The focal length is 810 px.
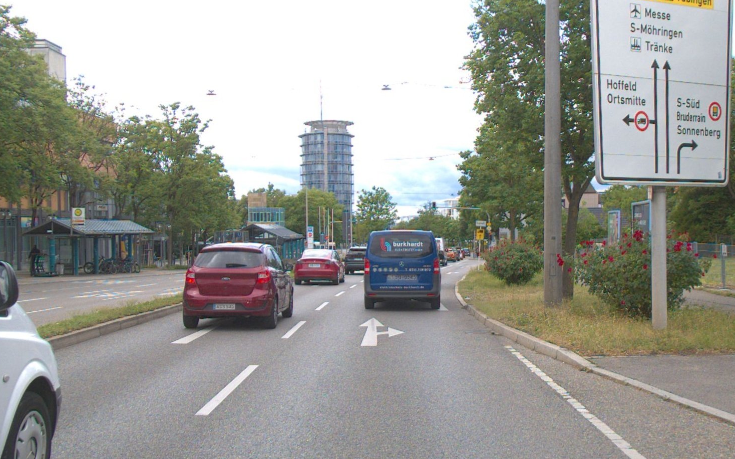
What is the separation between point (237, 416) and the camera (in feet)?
23.8

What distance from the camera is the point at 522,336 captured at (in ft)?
41.1

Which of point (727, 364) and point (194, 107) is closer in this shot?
point (727, 364)

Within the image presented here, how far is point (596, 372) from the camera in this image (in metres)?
9.33

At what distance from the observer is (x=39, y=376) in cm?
474

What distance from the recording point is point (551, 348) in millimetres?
10951

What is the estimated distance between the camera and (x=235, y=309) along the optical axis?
1377 cm

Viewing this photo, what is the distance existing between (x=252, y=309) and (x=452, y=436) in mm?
7906

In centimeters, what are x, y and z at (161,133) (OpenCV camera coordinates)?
(-1956, -865, 7763)

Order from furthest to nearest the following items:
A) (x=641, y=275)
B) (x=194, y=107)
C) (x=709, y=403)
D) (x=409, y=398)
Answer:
1. (x=194, y=107)
2. (x=641, y=275)
3. (x=409, y=398)
4. (x=709, y=403)

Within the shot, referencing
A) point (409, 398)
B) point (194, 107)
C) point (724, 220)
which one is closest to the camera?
point (409, 398)

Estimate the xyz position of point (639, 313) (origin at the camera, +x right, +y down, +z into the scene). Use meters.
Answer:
(4.87, 1.44, 14.24)

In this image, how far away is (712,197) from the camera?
6576 cm

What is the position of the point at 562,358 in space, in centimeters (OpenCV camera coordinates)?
(256, 161, 1043)

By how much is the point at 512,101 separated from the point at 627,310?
526 centimetres

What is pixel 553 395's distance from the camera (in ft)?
26.9

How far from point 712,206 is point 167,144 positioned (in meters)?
47.4

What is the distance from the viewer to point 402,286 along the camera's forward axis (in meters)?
18.9

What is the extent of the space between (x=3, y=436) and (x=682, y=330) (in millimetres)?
8614

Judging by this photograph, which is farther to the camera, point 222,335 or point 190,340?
point 222,335

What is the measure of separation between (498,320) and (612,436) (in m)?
8.49

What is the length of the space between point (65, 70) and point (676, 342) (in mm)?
73483

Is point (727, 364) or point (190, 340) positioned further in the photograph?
point (190, 340)
